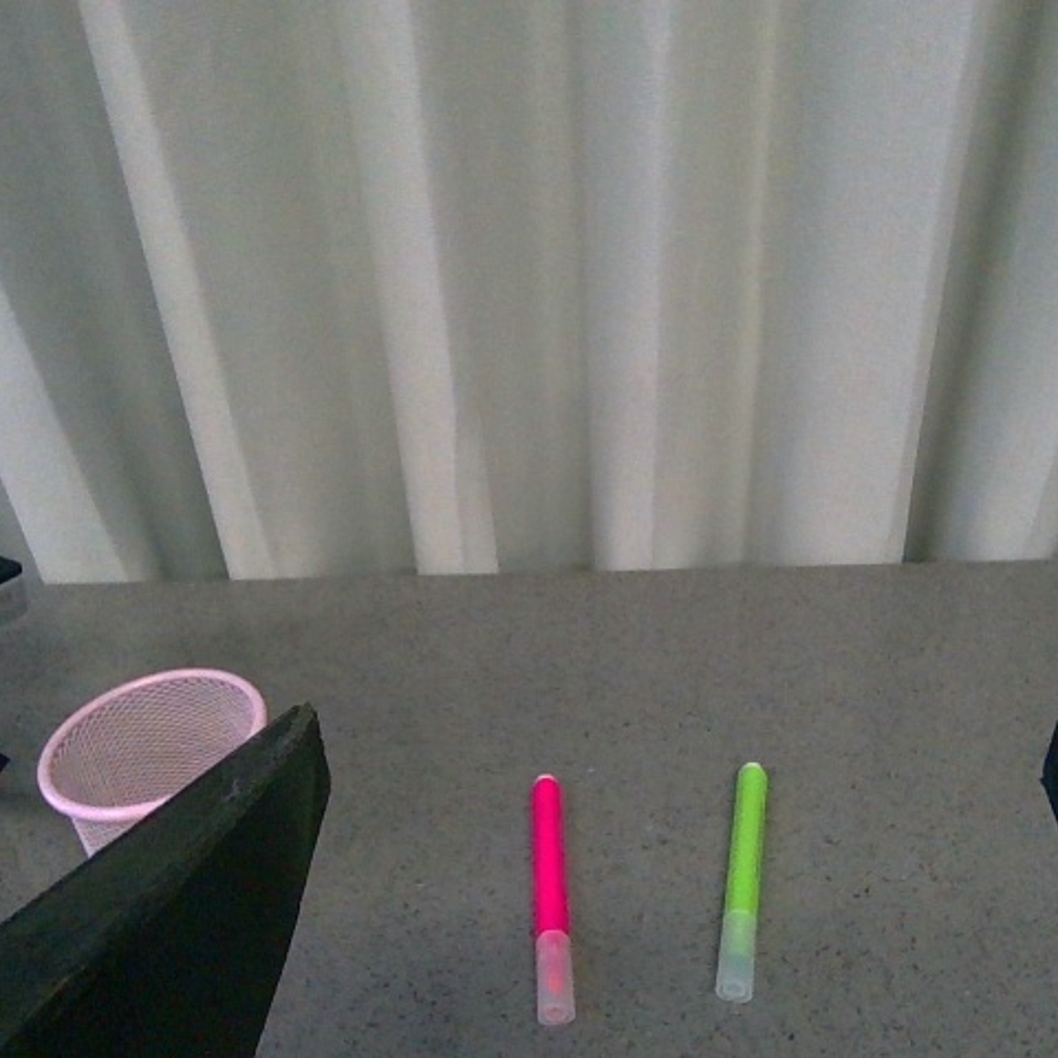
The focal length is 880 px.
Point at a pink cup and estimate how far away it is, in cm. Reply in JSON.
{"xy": [148, 752], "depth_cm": 41.1}
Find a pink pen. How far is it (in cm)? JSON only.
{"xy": [549, 871], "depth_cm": 42.1}
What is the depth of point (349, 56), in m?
0.500
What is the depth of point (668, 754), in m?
0.503
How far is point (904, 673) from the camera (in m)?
0.567
